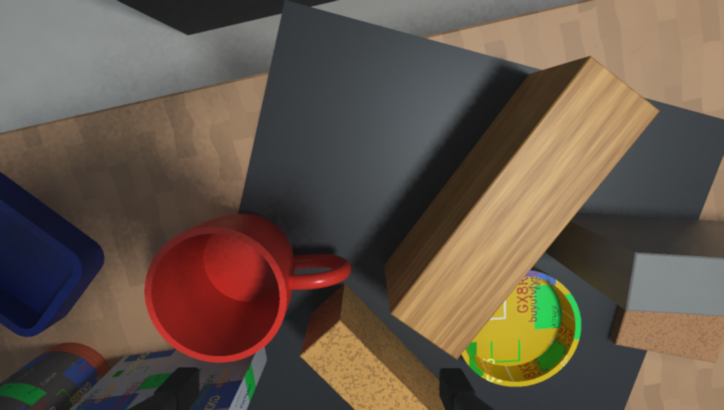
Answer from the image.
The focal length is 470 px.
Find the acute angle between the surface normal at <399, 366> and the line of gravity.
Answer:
approximately 90 deg
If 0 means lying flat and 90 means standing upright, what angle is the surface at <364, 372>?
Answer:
approximately 0 deg
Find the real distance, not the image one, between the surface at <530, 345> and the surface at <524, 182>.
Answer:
approximately 6.8 inches
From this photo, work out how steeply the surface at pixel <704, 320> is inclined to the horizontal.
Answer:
approximately 0 deg
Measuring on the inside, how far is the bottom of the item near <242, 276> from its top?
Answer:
approximately 3.0 inches
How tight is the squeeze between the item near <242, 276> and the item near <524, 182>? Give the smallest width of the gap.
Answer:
approximately 1.0 inches
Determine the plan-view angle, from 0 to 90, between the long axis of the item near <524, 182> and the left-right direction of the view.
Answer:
approximately 54 deg
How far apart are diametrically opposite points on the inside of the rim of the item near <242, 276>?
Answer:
approximately 3.1 inches
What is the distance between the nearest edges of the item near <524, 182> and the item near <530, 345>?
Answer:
approximately 0.3 inches
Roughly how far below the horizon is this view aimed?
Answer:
approximately 80 deg
